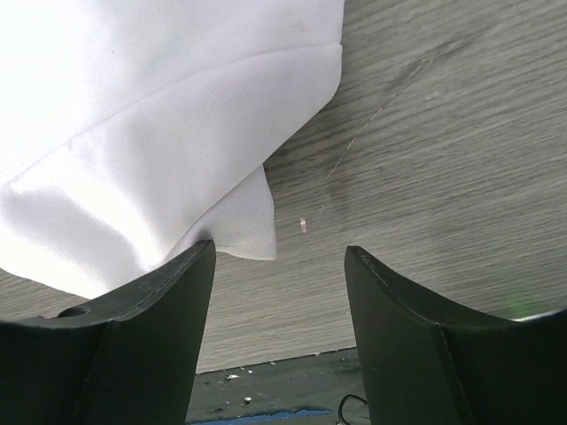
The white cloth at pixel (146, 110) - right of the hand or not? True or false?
false
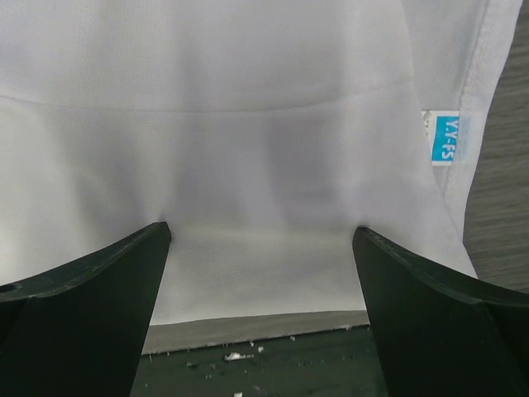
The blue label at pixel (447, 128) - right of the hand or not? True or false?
true
